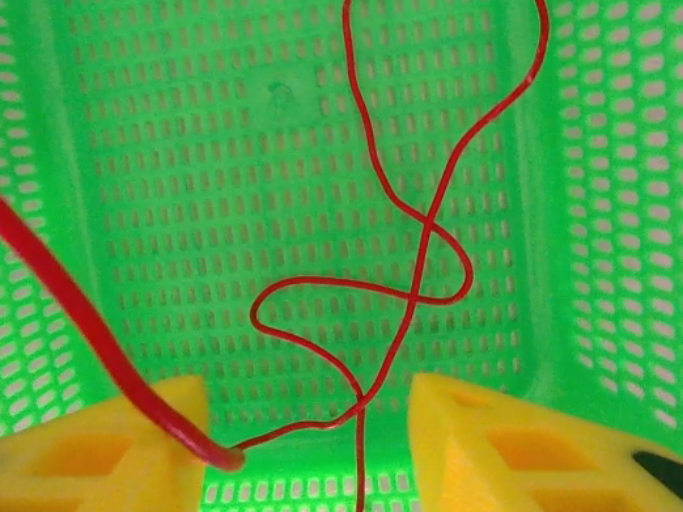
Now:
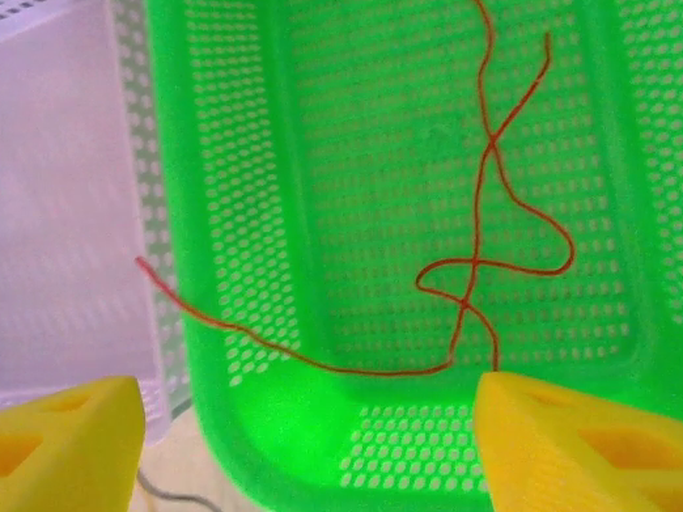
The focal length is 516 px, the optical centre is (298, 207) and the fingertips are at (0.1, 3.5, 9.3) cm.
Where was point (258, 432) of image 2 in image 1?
out of view
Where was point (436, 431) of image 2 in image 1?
[279, 509]
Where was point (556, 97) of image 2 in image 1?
[450, 46]
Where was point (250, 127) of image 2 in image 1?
out of view
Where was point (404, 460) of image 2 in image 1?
out of view
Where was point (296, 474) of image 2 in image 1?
out of view
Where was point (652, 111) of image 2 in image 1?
[581, 77]
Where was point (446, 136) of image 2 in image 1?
[297, 96]
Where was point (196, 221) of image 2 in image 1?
out of view
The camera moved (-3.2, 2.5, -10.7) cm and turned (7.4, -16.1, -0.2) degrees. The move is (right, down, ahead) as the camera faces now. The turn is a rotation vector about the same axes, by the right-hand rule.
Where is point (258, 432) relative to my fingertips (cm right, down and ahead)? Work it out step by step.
Same point in image 1: out of view, so can't triangulate
Depth by eye ≈ 26.9 cm
Right of the camera = (x - centre x) * depth / focal length = (258 - 298) * 26.9 / 516 = -2.1 cm
Down from the camera = (y - centre y) * depth / focal length = (432 - 207) * 26.9 / 516 = 11.7 cm
From the fingertips = (right, down, depth) - fingertips = (-2.1, 11.7, 26.9) - (0.1, 3.5, 9.3) = (-2.2, 8.2, 17.6) cm
Is that point where the fingertips would close? no
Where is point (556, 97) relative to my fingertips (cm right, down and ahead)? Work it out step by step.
Same point in image 1: (450, 46)
Lens distortion: small
Without the rotation = (450, 46) rotated by (-7.4, 16.1, 0.2) degrees = (619, 102)
Parallax in x = 619 - 556 = 63 px
Pixels from centre = 619 - 298 = 321 px
Depth = (focal length * move right - pixels from centre * move ahead) / parallax = (516 * (-3.2) - 321 * (-10.7)) / 63 = (-1651.2 - (-3434.7)) / 63 = 1783.5 / 63 = 28.3 cm
Right of the camera ≈ 14.3 cm
Down from the camera ≈ -6.1 cm
From the fingertips = (right, down, depth) - fingertips = (14.3, -6.1, 28.3) - (0.1, 3.5, 9.3) = (14.2, -9.6, 19.0) cm
Is that point where the fingertips would close? no
